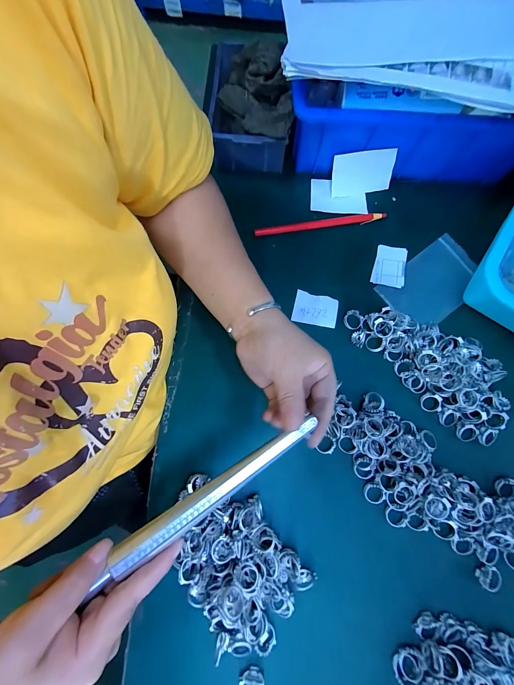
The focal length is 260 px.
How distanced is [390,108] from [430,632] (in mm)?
525

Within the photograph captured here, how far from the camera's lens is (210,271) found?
0.837 feet

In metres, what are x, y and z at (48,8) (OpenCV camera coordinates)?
(-0.074, -0.119, 0.094)

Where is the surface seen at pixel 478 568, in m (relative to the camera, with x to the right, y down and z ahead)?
(0.227, 0.231, 0.270)

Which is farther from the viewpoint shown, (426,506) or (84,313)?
(426,506)

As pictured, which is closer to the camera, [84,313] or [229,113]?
[84,313]

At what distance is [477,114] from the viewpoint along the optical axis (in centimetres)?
26.8

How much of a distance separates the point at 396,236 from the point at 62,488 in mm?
414

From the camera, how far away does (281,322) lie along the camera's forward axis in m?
0.234

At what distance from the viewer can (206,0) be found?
1409 mm

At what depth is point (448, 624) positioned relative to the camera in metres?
0.256

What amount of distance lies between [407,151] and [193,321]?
32.4 cm

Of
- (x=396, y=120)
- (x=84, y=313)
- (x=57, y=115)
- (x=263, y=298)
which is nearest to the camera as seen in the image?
(x=57, y=115)

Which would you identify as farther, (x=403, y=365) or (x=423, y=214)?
(x=423, y=214)

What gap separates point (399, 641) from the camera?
26.0 cm

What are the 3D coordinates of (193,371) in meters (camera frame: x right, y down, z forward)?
(-0.074, 0.033, 0.308)

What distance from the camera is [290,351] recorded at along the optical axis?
220mm

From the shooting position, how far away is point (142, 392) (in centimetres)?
21.2

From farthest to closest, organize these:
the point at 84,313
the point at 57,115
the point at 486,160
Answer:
the point at 486,160 > the point at 84,313 > the point at 57,115

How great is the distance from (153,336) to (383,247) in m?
0.297

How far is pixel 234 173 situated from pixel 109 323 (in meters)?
0.290

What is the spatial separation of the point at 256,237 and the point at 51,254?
0.253 meters

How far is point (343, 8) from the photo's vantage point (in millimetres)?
290
